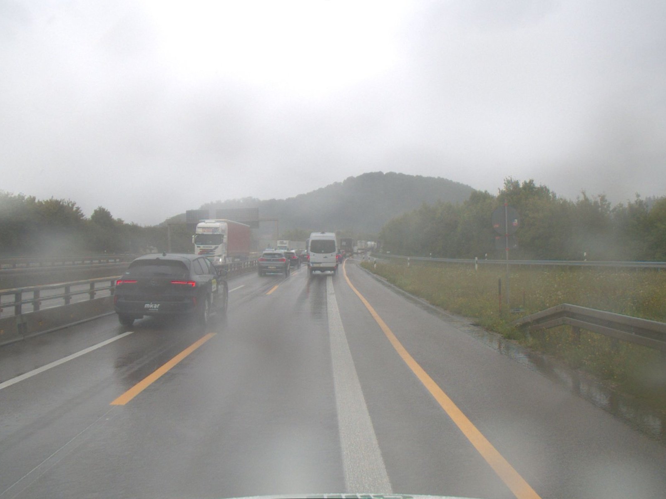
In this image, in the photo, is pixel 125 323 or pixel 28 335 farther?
pixel 125 323

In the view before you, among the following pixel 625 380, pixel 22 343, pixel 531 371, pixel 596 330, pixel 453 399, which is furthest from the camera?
pixel 22 343

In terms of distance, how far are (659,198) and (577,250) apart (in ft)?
35.6

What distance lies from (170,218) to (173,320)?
1852mm

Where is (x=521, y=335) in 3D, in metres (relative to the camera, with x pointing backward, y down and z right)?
(-12.69, 1.54, 3.54)

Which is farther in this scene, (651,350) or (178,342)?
(178,342)

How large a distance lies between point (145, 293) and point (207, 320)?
1254 millimetres

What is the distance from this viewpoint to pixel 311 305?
4157 cm

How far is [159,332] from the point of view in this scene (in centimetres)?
1260

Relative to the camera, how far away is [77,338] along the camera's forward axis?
11713 mm

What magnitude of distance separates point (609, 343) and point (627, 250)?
43.1m

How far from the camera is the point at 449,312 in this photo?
18498mm

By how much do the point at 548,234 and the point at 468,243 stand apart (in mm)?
20263

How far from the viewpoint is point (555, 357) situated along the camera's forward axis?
10.4m

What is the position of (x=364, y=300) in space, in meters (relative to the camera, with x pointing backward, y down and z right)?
(-21.73, 1.57, 1.02)

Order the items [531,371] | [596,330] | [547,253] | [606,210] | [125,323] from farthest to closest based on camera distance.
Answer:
[547,253], [606,210], [125,323], [596,330], [531,371]

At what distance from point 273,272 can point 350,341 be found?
96.3 ft

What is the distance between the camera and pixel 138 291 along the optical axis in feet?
41.4

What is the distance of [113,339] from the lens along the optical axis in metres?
12.0

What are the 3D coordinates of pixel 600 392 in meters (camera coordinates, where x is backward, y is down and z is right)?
(-8.62, 1.74, 3.40)

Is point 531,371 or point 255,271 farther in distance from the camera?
point 255,271

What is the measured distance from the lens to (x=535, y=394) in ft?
24.7

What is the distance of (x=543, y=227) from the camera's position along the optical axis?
6119 cm
